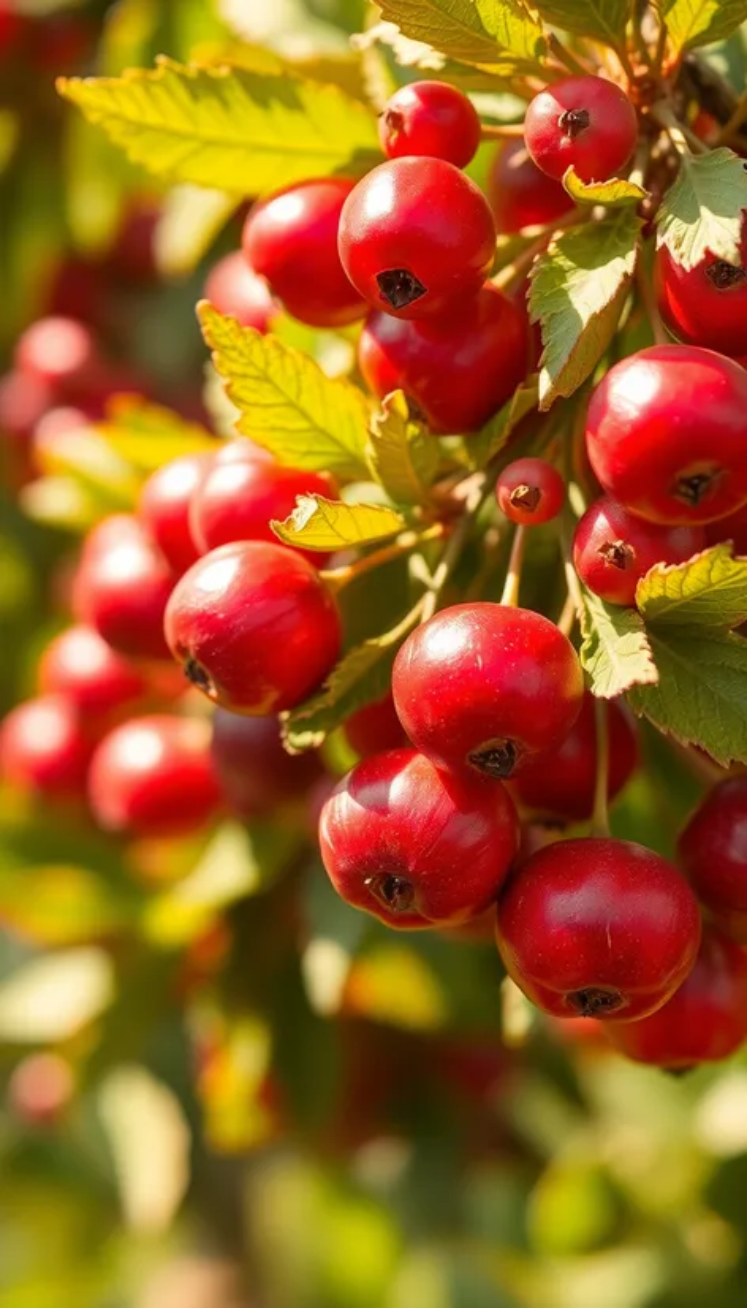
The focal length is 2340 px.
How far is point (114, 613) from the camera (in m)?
0.212
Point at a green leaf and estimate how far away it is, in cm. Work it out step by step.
Pixel: (228, 124)
Endpoints: (60, 92), (377, 146)
Size in the image = sqrt((377 - 60)^2 + (146 - 92)^2) = 322 px
Real size ≈ 2.7 cm
Depth = focal length * real size / size in the image = 2340 * 2.7 / 322 = 19.6 cm
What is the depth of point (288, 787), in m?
0.214
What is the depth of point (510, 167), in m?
0.186
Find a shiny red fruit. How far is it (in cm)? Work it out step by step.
Pixel: (599, 928)
Endpoints: (497, 920), (698, 938)
Size in the image = sqrt((698 - 497)^2 + (938 - 920)^2) = 202 px
Real size ≈ 1.4 cm
Depth = focal length * real size / size in the image = 2340 * 1.4 / 202 = 16.2 cm
